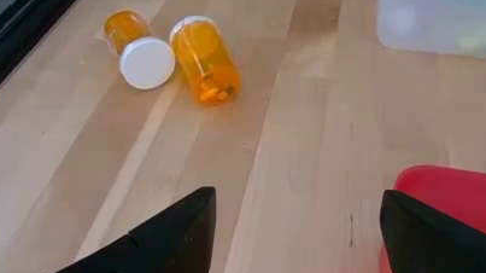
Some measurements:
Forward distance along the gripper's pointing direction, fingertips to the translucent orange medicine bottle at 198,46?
22.7 cm.
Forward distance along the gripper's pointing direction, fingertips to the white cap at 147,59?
22.6 cm.
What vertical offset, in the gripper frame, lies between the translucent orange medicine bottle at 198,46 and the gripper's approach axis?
Up 1.9 cm.
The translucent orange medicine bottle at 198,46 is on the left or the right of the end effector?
Left.
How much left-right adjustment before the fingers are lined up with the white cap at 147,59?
Left 10.7 cm.
